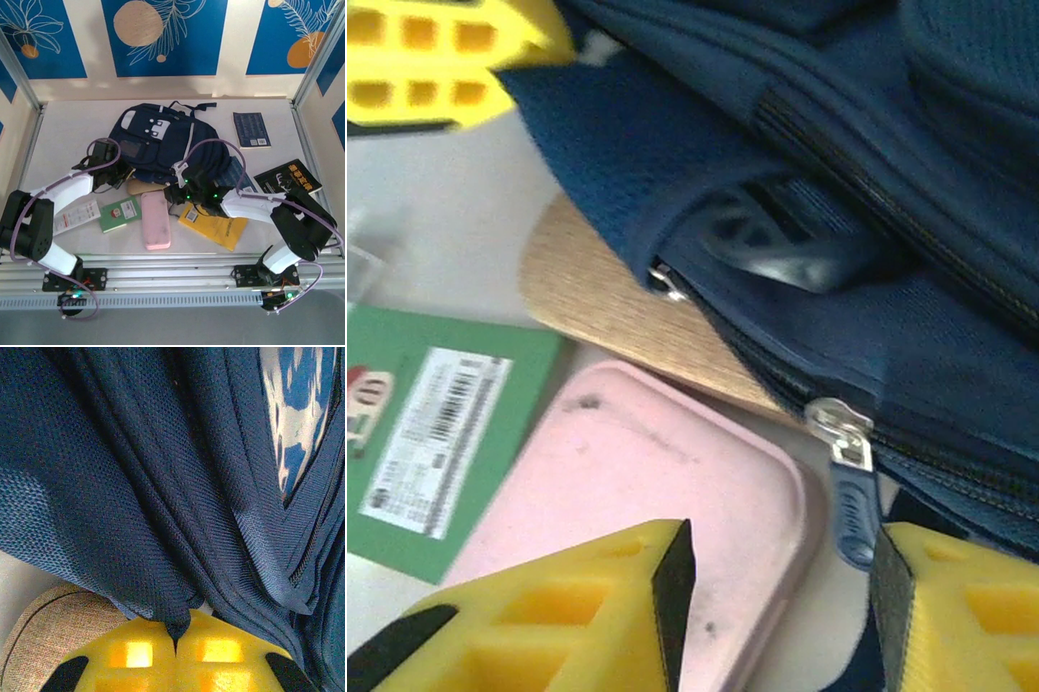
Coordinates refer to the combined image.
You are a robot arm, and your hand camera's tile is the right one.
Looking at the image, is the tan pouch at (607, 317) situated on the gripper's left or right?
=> left
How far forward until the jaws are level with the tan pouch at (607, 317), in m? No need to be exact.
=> 0.09
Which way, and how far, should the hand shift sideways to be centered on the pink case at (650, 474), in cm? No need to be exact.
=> 4 to the left
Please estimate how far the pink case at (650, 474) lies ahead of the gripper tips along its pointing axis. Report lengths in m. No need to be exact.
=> 0.05
